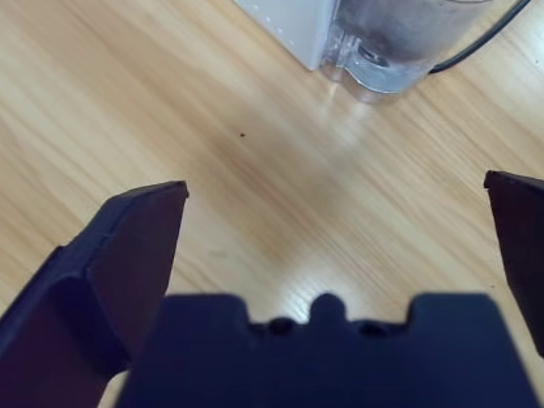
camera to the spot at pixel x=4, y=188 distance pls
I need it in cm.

30.1 cm

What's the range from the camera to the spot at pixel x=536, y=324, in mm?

83 mm

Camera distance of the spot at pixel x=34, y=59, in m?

0.310 m

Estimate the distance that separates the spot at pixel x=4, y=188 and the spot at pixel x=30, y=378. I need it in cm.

27.9 cm

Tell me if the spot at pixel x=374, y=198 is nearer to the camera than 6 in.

No

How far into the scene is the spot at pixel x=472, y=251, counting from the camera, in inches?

11.5 in

